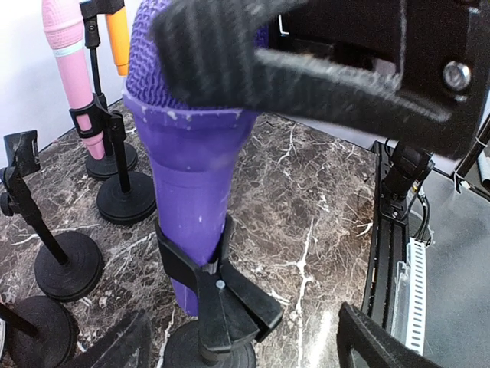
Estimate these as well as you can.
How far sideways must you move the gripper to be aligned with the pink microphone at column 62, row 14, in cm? 17.5 centimeters left to line up with the pink microphone at column 62, row 14.
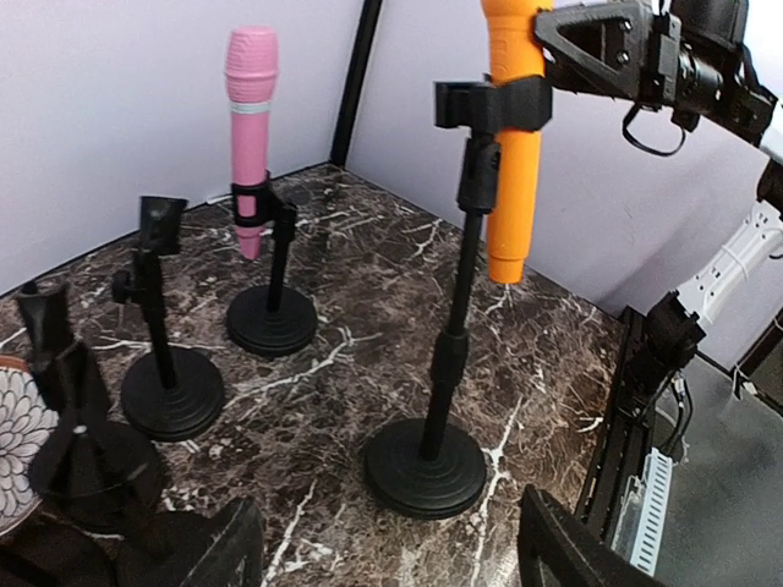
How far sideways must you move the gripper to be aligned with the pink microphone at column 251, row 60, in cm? 10.2 centimeters left to line up with the pink microphone at column 251, row 60.
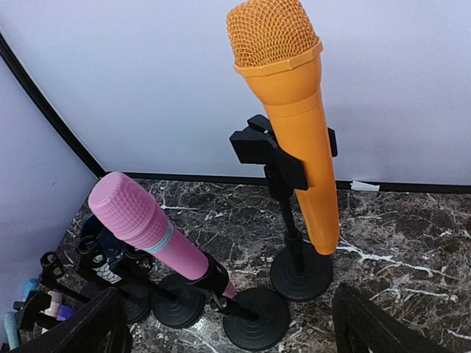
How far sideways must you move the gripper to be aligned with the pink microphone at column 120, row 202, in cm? 7.6 centimeters left to line up with the pink microphone at column 120, row 202.
